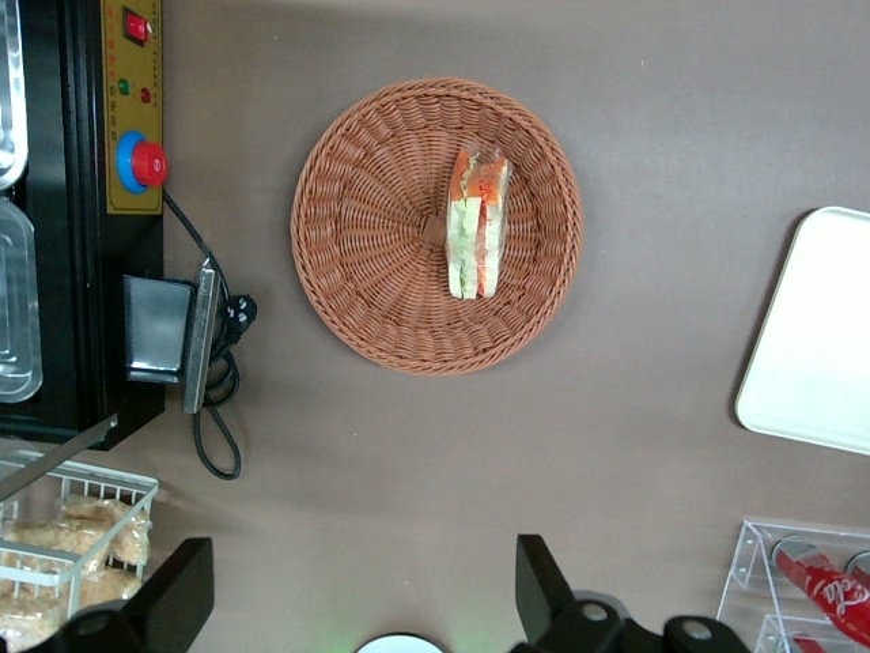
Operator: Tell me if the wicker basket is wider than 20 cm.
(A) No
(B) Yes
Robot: B
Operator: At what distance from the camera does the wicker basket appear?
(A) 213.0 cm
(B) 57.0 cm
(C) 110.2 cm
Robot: B
